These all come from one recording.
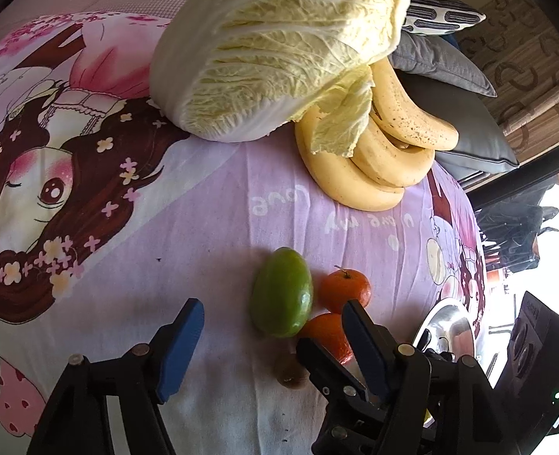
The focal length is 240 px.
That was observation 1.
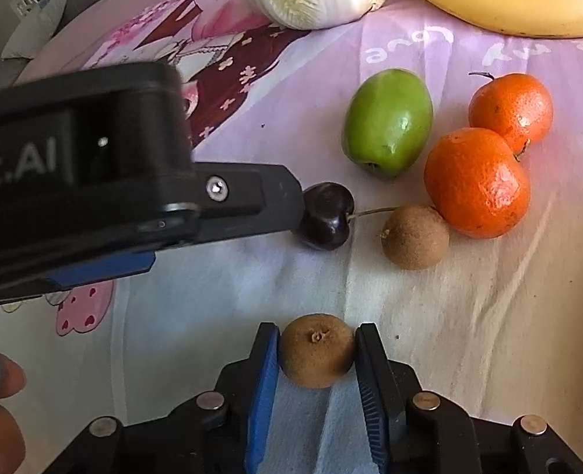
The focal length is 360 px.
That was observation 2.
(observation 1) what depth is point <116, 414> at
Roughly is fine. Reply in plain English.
Looks like 79mm.

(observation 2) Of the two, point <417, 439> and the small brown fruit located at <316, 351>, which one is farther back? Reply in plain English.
The small brown fruit located at <316, 351>, by depth.

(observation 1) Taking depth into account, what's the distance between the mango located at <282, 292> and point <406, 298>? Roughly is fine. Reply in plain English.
Just about 163mm.

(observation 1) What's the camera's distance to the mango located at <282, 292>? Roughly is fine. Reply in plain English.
126mm.

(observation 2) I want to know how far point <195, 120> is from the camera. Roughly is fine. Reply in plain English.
232mm.

